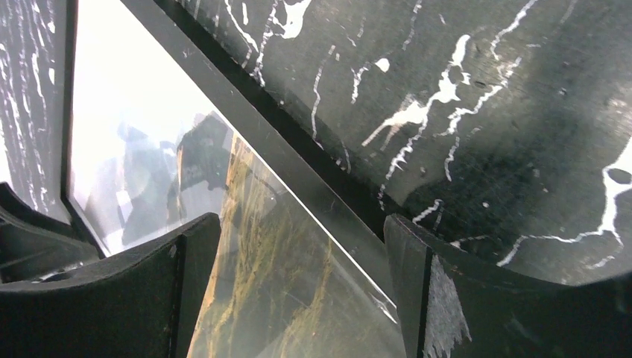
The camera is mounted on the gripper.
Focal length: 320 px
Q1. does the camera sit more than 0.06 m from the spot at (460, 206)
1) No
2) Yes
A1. 2

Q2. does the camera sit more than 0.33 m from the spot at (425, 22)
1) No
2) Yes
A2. 1

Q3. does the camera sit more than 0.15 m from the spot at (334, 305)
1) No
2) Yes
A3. 2

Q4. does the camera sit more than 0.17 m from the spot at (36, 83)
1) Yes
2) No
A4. 1

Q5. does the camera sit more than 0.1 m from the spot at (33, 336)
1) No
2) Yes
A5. 1

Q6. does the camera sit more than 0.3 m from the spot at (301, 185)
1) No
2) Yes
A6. 1

